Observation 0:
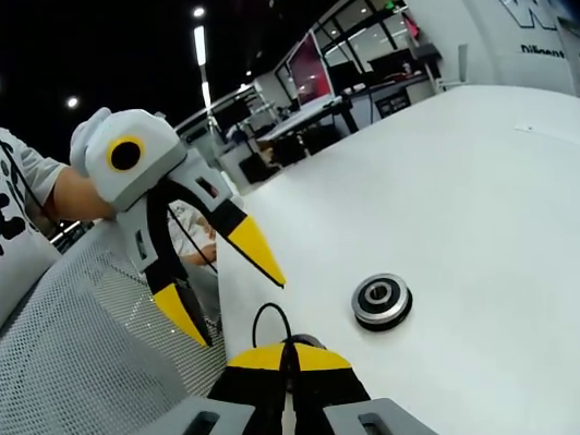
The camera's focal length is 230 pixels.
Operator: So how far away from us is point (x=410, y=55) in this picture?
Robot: 1812 mm.
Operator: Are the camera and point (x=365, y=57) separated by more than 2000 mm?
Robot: Yes.
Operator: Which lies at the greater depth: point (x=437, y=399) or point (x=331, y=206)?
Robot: Point (x=331, y=206).
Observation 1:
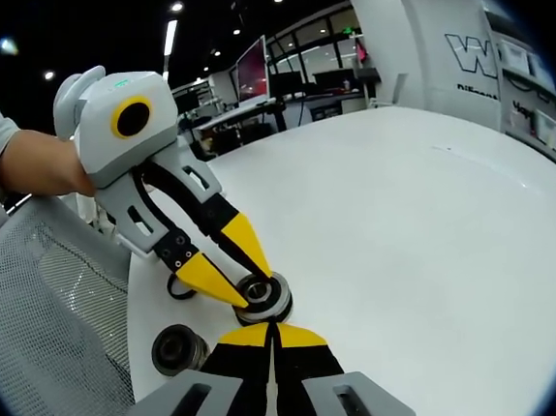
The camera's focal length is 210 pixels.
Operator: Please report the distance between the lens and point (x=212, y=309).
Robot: 147 mm.
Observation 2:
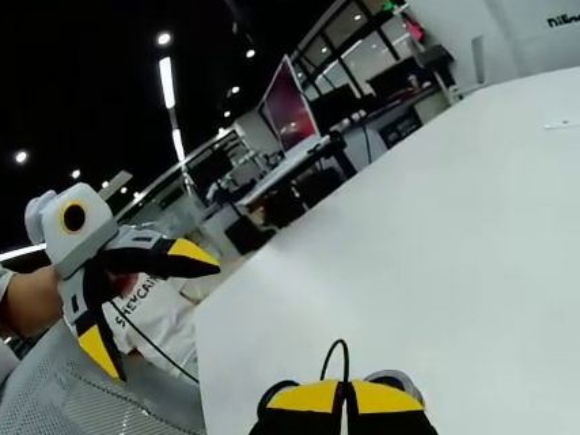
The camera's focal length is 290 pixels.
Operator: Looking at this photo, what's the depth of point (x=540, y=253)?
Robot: 148 mm.
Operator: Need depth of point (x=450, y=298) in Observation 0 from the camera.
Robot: 130 mm.
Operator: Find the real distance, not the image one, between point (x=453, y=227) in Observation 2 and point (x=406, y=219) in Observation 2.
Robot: 82 mm.
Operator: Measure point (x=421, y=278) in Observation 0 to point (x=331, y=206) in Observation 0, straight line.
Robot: 187 mm.
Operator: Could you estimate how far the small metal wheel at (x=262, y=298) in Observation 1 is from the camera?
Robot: 125 mm.
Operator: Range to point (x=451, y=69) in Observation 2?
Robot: 1880 mm.
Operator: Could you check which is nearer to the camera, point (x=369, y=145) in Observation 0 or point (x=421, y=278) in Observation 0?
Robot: Point (x=421, y=278) in Observation 0.
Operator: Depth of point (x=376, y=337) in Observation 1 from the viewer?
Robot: 100 mm.
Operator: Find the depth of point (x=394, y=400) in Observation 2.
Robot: 74 mm.
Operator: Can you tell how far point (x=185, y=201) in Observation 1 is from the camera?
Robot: 145 mm.
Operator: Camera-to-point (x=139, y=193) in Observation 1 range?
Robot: 120 mm.
